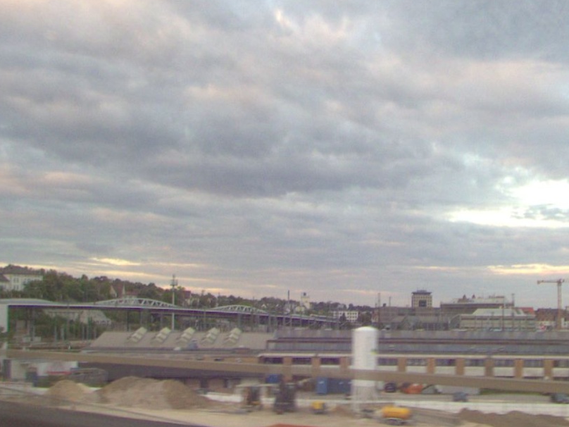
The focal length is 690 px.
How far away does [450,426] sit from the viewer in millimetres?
64641

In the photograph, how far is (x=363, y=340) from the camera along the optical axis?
73.5 metres

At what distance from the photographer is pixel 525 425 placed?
7017cm

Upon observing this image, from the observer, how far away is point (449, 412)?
70.3m

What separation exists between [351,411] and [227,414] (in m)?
13.1

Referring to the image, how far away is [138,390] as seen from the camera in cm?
7711

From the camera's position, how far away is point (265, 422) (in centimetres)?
6502

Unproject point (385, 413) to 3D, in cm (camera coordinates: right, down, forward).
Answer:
(996, 1878, 6573)

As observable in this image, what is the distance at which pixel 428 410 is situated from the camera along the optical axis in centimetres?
7206

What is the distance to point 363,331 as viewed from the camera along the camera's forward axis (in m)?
73.6

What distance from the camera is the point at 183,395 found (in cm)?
7663

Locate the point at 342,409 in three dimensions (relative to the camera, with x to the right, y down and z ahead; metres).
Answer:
(6.52, 20.68, 74.34)

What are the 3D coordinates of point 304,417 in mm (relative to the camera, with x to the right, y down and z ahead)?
(2166, 20230, 69770)
